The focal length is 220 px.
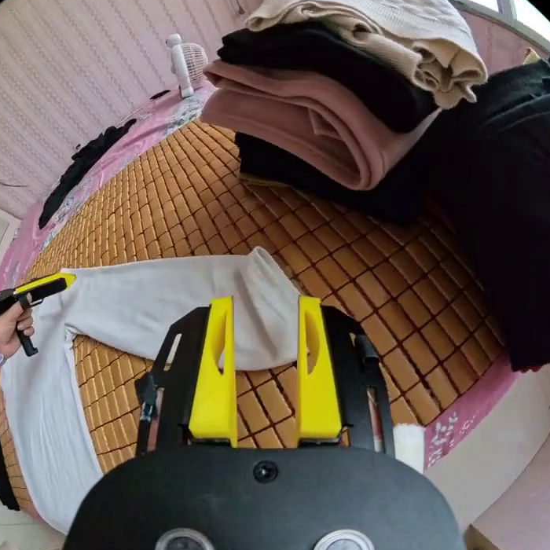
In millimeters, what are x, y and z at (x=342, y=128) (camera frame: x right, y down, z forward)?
(66, -143, 184)

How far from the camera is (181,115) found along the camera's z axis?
0.70 m

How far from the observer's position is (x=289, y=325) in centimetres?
24.0

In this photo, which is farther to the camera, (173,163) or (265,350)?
(173,163)

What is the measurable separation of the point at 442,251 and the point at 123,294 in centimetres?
49.5

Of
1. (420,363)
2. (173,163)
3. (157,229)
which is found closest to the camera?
(420,363)

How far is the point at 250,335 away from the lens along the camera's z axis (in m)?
0.25

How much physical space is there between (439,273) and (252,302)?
23.7 cm

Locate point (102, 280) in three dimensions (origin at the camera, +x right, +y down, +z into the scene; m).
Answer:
(-0.340, 0.003, 0.354)

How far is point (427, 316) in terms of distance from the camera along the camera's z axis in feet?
0.70

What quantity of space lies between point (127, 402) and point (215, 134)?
0.62 m

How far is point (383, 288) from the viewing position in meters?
0.24

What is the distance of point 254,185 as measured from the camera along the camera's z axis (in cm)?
37.0

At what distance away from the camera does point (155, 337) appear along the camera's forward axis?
277 mm

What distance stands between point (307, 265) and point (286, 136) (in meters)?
0.16

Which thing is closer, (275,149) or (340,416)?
(340,416)

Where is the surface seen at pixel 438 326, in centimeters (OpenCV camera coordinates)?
(18.7, 5.3, 20.6)

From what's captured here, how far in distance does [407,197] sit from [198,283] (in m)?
0.30

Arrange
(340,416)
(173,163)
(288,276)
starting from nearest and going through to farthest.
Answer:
(340,416) → (288,276) → (173,163)

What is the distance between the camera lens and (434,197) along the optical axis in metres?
0.25

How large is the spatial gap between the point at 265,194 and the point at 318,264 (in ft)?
0.52

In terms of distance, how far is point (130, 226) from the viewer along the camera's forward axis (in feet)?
1.37

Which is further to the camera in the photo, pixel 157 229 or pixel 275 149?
pixel 157 229
